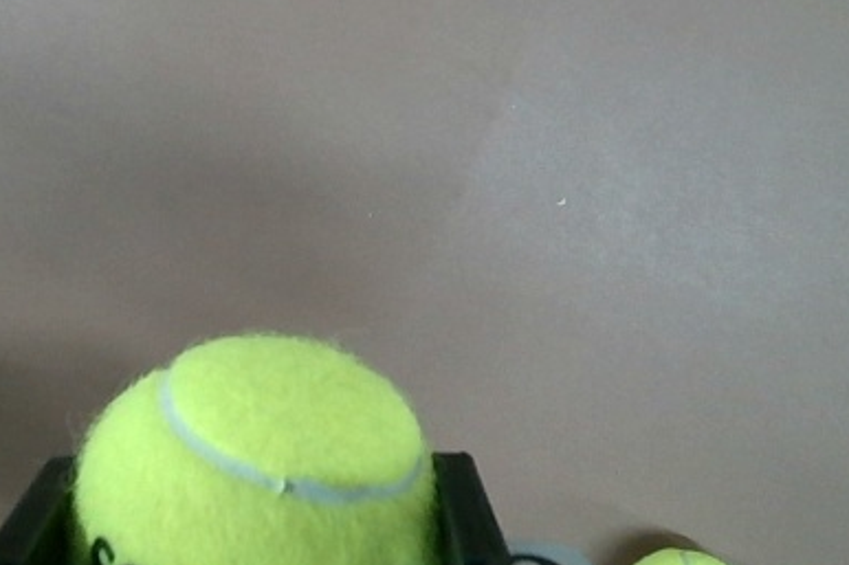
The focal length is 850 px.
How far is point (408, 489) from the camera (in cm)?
12.8
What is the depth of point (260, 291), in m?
0.50
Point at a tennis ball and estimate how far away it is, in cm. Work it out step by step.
Location: (254, 493)
Edges: (75, 518), (434, 518)
Apparent size = 434 − 75 = 359 px
Actual size ≈ 5.5 cm
Depth = focal length × actual size / apparent size = 850 × 5.5 / 359 = 13.0 cm
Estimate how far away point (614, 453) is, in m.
0.47
